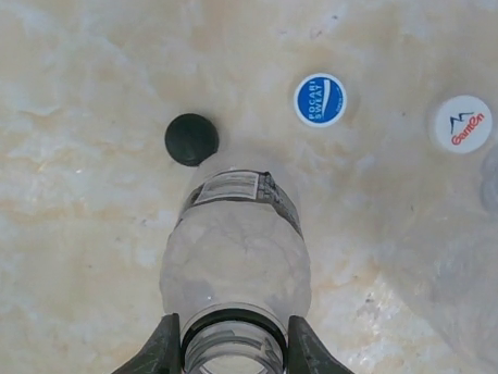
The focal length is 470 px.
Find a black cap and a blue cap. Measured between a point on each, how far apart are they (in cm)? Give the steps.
Black cap: at (193, 140), depth ≈ 26.7 cm
Blue cap: at (321, 99), depth ≈ 25.5 cm
Gap in the image plane ≈ 7.4 cm
Depth gap = 26.7 - 25.5 = 1.2 cm
Distance = √(gap in the image plane² + depth gap²) = √(7.4² + 1.2²) = 7.5 cm
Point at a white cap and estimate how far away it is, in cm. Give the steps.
Location: (461, 119)
Edges: (432, 125), (493, 125)
Apparent size = 493 - 432 = 61 px
True size ≈ 3.3 cm
Depth = focal length × true size / apparent size = 470 × 3.3 / 61 = 25.4 cm
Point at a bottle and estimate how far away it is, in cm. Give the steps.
Location: (234, 278)
Edges: (161, 288), (309, 283)
Apparent size = √((309 - 161)² + (288 - 283)²) = 148 px
True size ≈ 4.9 cm
Depth = focal length × true size / apparent size = 470 × 4.9 / 148 = 15.6 cm
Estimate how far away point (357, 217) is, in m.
0.280
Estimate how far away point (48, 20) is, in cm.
27.0
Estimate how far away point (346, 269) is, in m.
0.286
